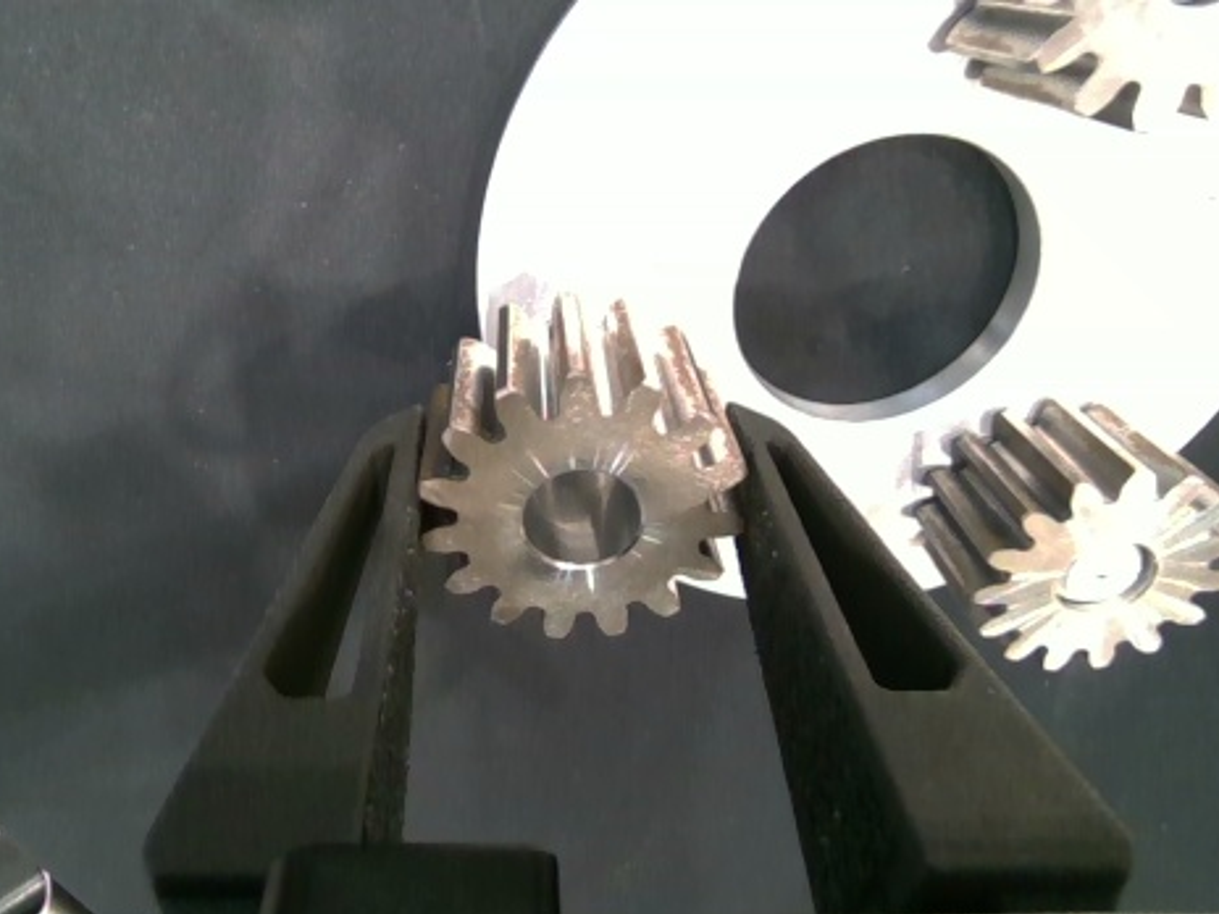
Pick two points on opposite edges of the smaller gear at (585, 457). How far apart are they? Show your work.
Real span ≈ 4.9 cm
Edge pixels: (558, 637), (609, 310)
Apparent span = √((609 - 558)² + (637 - 310)²) = 331 px
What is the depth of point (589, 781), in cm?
22.4
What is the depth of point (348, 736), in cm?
7.2
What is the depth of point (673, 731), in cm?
21.4
